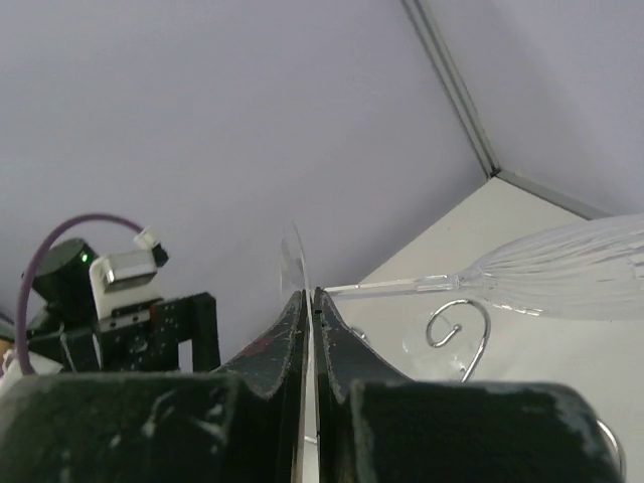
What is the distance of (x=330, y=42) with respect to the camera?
0.732 meters

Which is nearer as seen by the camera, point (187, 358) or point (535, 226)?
point (535, 226)

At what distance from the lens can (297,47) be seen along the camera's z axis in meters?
0.720

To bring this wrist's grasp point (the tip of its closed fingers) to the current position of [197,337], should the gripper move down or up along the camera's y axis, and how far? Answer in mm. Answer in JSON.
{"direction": "down", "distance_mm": 75}

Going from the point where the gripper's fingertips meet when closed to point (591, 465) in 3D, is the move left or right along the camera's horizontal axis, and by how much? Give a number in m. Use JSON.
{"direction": "right", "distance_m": 0.024}

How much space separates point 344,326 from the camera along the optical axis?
0.344 ft

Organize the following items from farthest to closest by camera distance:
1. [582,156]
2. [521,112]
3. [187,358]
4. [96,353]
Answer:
[187,358] → [521,112] → [582,156] → [96,353]

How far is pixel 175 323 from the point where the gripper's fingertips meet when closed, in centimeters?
29.4

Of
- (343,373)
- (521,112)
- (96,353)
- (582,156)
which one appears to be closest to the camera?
(343,373)

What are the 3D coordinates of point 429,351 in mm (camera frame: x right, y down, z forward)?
(186, 186, 685)

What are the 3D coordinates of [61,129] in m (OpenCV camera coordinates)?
(-0.449, -0.200, 0.674)

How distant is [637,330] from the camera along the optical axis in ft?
1.710

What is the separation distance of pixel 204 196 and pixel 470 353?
0.573 meters

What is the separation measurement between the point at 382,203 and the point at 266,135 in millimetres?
313

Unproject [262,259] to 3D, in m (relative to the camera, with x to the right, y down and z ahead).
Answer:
(-0.136, 0.032, 0.896)

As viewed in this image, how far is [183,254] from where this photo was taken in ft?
2.748

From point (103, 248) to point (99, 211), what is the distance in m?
0.082

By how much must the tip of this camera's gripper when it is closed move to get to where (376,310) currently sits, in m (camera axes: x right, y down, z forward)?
(0.118, 0.117, 0.677)

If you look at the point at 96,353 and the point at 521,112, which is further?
the point at 521,112

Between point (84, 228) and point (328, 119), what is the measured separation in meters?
0.529

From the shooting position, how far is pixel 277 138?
2.574ft

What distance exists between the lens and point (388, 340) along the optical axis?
0.754 metres

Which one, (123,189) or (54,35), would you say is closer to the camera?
(54,35)

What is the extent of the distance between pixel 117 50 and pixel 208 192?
0.285 meters

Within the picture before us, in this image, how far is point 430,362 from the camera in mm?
670

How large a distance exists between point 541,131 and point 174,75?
65.2 centimetres

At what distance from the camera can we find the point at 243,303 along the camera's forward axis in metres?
0.935
